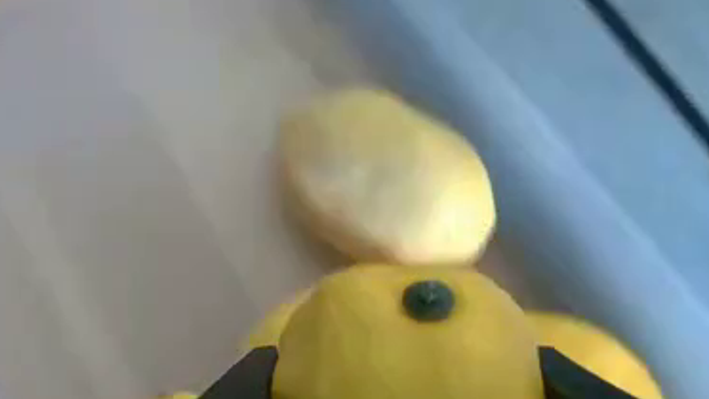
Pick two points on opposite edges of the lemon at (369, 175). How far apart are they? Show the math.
True size: about 6.6 cm
Endpoints: (284, 175), (486, 175)
Size in pixels = 486 - 284 = 202 px
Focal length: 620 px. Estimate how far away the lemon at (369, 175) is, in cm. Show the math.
Distance = focal length * true size / size in pixels = 620 * 6.6 / 202 = 20.3 cm
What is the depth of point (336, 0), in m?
0.28
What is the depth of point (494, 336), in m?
0.09
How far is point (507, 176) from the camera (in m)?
0.23
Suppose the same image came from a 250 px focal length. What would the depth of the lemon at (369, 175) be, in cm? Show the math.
Distance = focal length * true size / size in pixels = 250 * 6.6 / 202 = 8.2 cm
